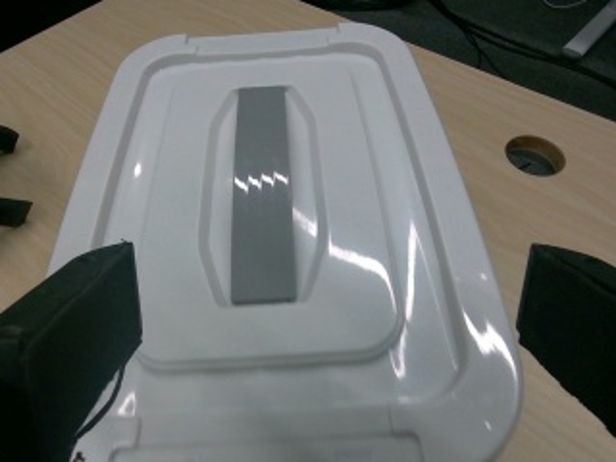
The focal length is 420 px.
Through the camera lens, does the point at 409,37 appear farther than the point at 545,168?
Yes

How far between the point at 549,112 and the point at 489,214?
14.8 centimetres

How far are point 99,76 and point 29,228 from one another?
0.201 meters

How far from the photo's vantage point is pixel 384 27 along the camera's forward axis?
1.645m

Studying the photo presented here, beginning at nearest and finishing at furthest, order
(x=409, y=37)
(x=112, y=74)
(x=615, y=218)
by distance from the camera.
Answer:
1. (x=615, y=218)
2. (x=112, y=74)
3. (x=409, y=37)

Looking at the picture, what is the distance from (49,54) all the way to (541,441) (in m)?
0.587

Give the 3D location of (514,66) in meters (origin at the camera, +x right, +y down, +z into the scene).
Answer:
(0.730, -0.582, 1.500)

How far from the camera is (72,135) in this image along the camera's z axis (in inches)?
15.53

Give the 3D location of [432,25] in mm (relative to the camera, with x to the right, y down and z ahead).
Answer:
(483, -800, 1645)

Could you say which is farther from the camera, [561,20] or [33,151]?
[561,20]

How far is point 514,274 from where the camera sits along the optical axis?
0.308 meters

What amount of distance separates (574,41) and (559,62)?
3.91 inches

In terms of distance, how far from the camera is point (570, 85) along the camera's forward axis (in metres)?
1.440

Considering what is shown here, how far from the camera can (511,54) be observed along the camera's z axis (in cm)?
153.7

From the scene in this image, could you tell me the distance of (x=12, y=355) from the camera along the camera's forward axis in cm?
5.3

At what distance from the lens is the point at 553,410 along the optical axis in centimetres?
25.6

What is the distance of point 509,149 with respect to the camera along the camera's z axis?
0.391 m

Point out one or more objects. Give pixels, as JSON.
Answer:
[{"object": "grey strip", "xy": [262, 193]}, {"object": "lid", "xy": [289, 239]}]
